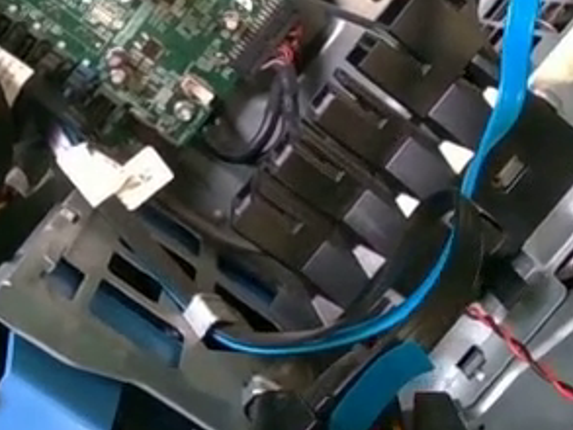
distance from camera to pixel (388,374)? Tell me briefly. Depth: 0.127 metres.
Where along the depth axis is pixel (495,409), counting from the camera? Answer in a sentence. It's about 0.227 metres away.
Camera-to-pixel (98,329) range? Tell me briefly. Maybe 0.199 metres.
Please give distance of pixel (495,409) from pixel (364,65). Answer in a sentence. It's about 0.106 metres.
how far away is pixel (225,245) from the camera in this shot
Answer in a sentence. The depth is 0.291 metres.
